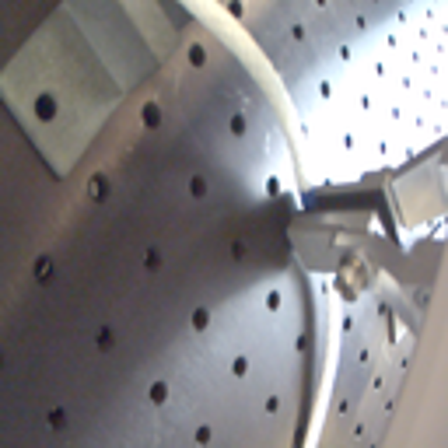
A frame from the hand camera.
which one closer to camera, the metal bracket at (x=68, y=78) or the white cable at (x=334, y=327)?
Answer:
The metal bracket
